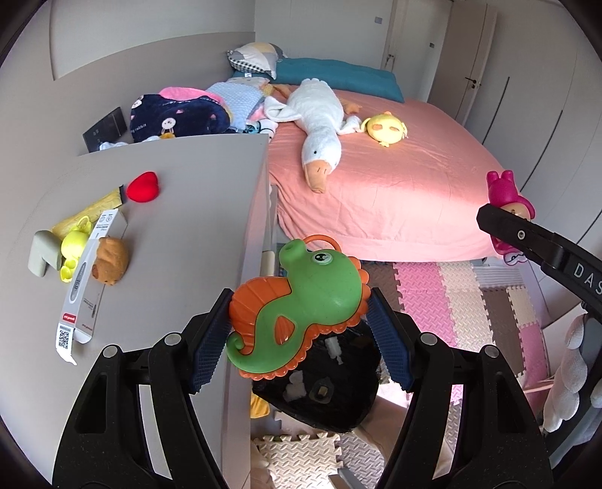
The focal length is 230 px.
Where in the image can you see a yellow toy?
[75,245]

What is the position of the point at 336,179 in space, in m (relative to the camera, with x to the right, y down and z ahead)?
(0.118, -0.211, 0.783)

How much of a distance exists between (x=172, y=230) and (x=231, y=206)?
0.233 feet

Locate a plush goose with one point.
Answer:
(320, 124)

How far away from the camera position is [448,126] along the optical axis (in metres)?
1.385

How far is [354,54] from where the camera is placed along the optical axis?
2.110 metres

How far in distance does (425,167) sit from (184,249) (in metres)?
1.023

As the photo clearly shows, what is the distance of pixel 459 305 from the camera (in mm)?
977

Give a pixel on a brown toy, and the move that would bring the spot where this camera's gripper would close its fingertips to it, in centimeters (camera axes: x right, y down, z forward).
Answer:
(111,260), offset (-17.3, -1.6, 2.6)

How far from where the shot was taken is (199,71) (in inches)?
35.83

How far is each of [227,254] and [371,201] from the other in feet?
2.335

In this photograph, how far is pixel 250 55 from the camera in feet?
4.231

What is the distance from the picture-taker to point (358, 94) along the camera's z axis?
150.3 cm

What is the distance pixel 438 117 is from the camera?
1489 millimetres

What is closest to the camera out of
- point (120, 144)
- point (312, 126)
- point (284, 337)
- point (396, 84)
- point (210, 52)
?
point (284, 337)

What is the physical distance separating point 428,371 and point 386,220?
0.889 m

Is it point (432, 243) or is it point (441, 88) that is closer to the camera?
point (432, 243)

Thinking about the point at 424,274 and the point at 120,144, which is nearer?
the point at 120,144

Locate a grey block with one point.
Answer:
(41, 256)

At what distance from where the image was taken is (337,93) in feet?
4.765

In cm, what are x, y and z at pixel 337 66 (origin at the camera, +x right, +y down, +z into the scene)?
(28.2, -140.5, 148.7)

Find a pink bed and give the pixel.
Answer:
[395, 181]

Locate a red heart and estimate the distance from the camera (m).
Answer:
[143,186], 0.231 m
